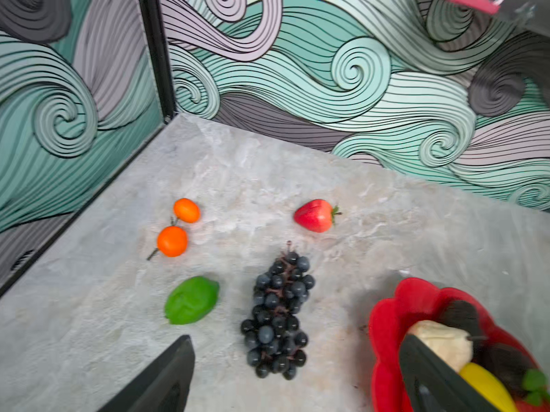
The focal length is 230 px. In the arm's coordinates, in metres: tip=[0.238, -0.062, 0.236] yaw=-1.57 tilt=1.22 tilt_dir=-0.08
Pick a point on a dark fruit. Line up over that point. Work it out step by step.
Dark fruit: pixel (302, 338)
Going straight down, the gripper lands at: (253, 401)
Offset right in the picture ≈ 0.056 m
Offset up in the picture ≈ 0.062 m
Picture right, in the arm's axes = (cos(yaw), sin(yaw)) = (cos(-1.57), sin(-1.57)) = (0.001, -1.000)
Picture up, in the arm's axes = (-sin(yaw), cos(yaw)) = (1.000, 0.001)
Move = offset right * picture right + offset up * picture up = 0.056 * (0.001, -1.000) + 0.062 * (1.000, 0.001) = (0.062, -0.056) m
Target = tip + move = (0.238, -0.062) + (0.062, -0.056) = (0.300, -0.118) m
Distance to move = sqrt(0.062^2 + (-0.056)^2) = 0.084 m
Lined up before moving (within 0.02 m)? 0.084 >= 0.02, so no
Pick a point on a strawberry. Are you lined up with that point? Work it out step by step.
Strawberry: pixel (316, 213)
Going straight down, the gripper lands at: (253, 401)
Offset right in the picture ≈ 0.078 m
Offset up in the picture ≈ 0.248 m
Picture right, in the arm's axes = (cos(yaw), sin(yaw)) = (cos(-1.57), sin(-1.57)) = (0.001, -1.000)
Picture up, in the arm's axes = (-sin(yaw), cos(yaw)) = (1.000, 0.001)
Move = offset right * picture right + offset up * picture up = 0.078 * (0.001, -1.000) + 0.248 * (1.000, 0.001) = (0.248, -0.078) m
Target = tip + move = (0.238, -0.062) + (0.248, -0.078) = (0.486, -0.140) m
Distance to move = sqrt(0.248^2 + (-0.078)^2) = 0.260 m
Lined up (within 0.02 m)? 0.260 >= 0.02, so no
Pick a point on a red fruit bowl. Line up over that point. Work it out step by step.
Red fruit bowl: pixel (419, 301)
Going straight down, the gripper lands at: (253, 401)
Offset right in the picture ≈ 0.239 m
Offset up in the picture ≈ 0.116 m
Picture right, in the arm's axes = (cos(yaw), sin(yaw)) = (cos(-1.57), sin(-1.57)) = (0.001, -1.000)
Picture up, in the arm's axes = (-sin(yaw), cos(yaw)) = (1.000, 0.001)
Move = offset right * picture right + offset up * picture up = 0.239 * (0.001, -1.000) + 0.116 * (1.000, 0.001) = (0.116, -0.239) m
Target = tip + move = (0.238, -0.062) + (0.116, -0.239) = (0.354, -0.301) m
Distance to move = sqrt(0.116^2 + (-0.239)^2) = 0.266 m
Lined up before moving (within 0.02 m)? 0.266 >= 0.02, so no
